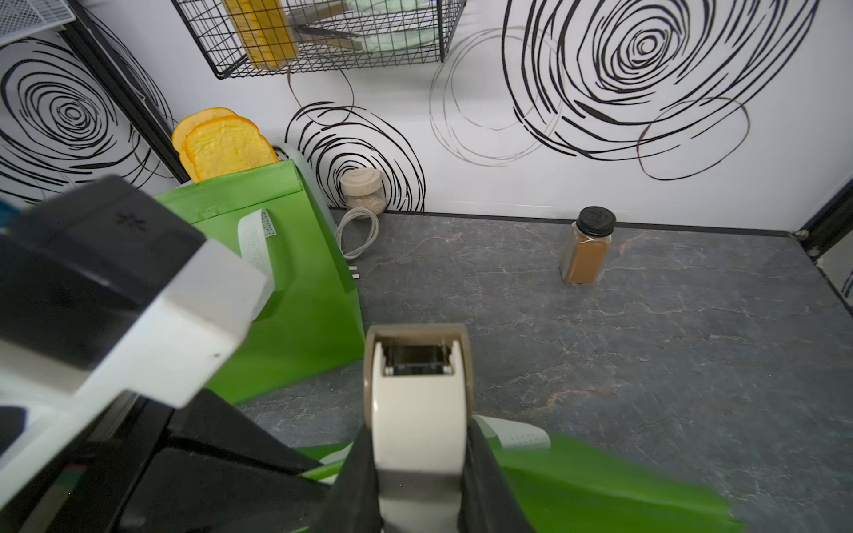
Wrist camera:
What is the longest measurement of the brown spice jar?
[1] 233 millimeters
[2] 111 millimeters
2

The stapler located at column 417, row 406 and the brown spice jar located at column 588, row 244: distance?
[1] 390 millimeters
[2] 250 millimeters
1

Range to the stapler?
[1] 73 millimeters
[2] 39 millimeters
1

